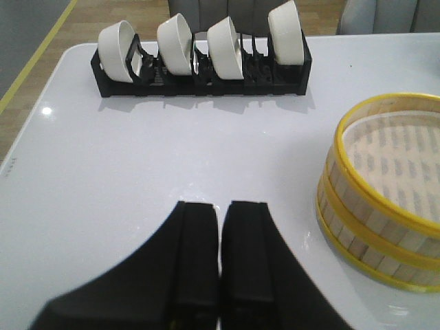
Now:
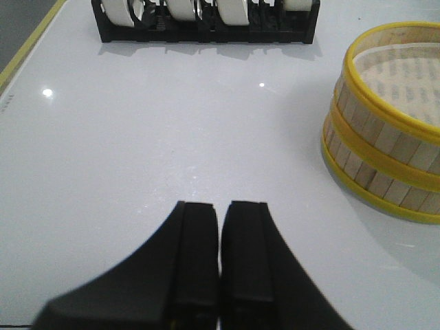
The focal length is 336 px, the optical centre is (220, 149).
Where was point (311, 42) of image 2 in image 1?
[304, 94]
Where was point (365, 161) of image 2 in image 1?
[357, 236]
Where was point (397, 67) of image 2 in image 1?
[386, 137]
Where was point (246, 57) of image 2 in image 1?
[242, 111]
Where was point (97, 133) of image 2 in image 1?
[99, 199]
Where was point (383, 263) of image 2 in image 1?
out of view
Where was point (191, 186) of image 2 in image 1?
hidden
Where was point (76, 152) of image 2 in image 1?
[79, 222]
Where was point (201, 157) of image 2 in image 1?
hidden
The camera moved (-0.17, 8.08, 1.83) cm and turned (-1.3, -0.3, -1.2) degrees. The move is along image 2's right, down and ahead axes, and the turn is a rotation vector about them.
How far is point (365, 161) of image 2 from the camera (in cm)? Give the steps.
Same point in image 1: (357, 236)
Lens distortion: small
Corrected for the turn = (357, 236) rotated by (1.3, 0.3, 1.2) degrees = (357, 231)
Disparity in y = 231 − 161 = 70 px
Pixels from centre = 231 − 149 = 82 px
Depth = (focal length × move down − pixels from centre × move ahead) / disparity = (336 × 8.08 − 82 × 1.83) / 70 = (2714.88 − 150.06) / 70 = 2564.82 / 70 = 36.6 cm
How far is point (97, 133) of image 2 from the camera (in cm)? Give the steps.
Same point in image 1: (99, 199)
Lens distortion: small
Corrected for the turn = (99, 199) rotated by (1.3, 0.3, 1.2) degrees = (100, 189)
Disparity in y = 189 − 133 = 56 px
Pixels from centre = 189 − 149 = 40 px
Depth = (focal length × move down − pixels from centre × move ahead) / disparity = (336 × 8.08 − 40 × 1.83) / 56 = (2714.88 − 73.2) / 56 = 2641.68 / 56 = 47.2 cm
